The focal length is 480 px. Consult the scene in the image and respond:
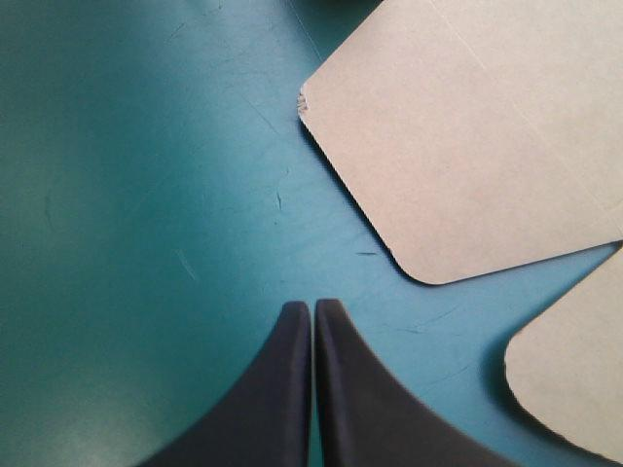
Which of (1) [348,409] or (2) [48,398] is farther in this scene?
(2) [48,398]

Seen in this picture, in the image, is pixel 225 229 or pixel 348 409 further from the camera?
pixel 225 229

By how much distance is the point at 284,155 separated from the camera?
8.87 inches

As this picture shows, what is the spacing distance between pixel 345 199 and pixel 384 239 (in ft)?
0.08

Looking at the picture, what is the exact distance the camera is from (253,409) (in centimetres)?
7.3

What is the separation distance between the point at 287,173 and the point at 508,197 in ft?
0.33

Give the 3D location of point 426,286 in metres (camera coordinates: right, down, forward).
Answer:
(0.051, 0.033, 0.208)

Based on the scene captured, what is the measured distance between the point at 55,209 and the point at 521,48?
235mm

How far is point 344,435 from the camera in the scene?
0.06 meters

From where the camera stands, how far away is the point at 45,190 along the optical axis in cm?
22.1

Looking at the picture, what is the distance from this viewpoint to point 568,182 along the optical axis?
0.22m

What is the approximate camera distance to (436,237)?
0.21 metres

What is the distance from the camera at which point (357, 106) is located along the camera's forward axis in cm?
23.2

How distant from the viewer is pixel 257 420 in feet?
0.23

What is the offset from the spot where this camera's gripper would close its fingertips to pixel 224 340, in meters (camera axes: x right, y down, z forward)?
(-0.036, 0.023, 0.081)

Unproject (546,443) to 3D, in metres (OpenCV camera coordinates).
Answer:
(0.093, 0.091, 0.190)

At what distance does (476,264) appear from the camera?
21.0 centimetres

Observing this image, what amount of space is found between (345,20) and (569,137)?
12.3 cm

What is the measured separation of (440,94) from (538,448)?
157mm

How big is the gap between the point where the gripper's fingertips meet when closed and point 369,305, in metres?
0.09

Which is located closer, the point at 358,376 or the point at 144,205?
the point at 358,376

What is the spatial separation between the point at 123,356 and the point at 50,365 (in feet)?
0.10

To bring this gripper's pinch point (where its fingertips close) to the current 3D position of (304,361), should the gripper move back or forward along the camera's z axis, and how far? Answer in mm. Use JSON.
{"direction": "back", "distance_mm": 31}

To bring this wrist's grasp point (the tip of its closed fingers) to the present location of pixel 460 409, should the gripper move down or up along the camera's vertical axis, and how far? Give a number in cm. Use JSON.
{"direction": "down", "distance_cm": 4.8}

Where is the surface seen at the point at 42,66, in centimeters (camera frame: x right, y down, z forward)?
(-13.1, -7.1, 24.0)
